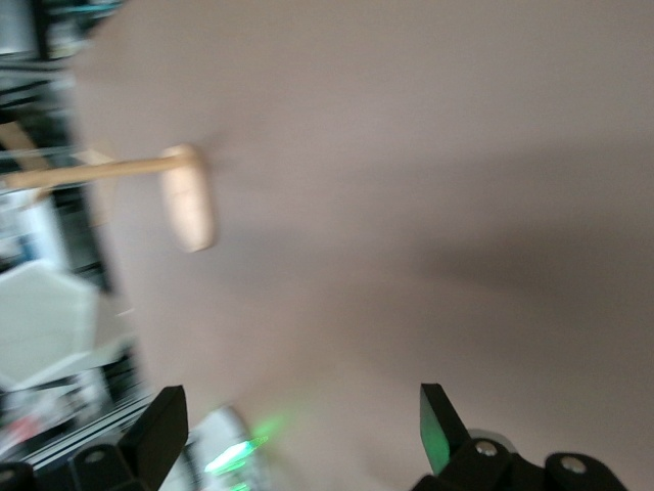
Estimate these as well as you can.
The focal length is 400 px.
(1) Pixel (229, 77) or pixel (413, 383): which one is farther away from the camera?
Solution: pixel (229, 77)
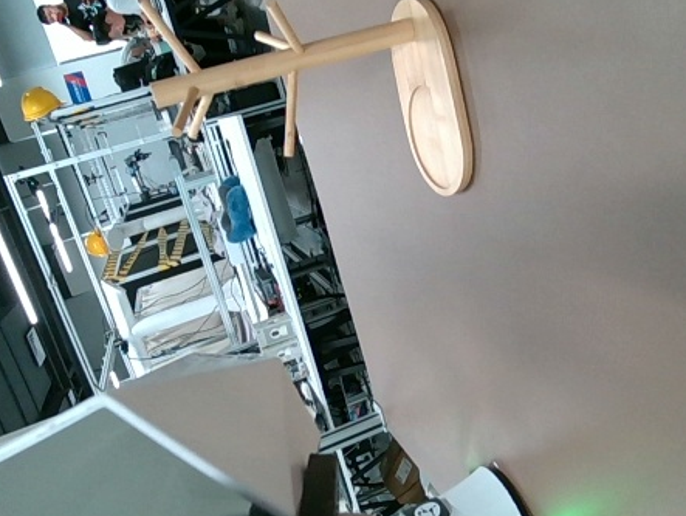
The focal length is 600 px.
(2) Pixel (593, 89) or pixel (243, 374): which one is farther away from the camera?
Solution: pixel (593, 89)
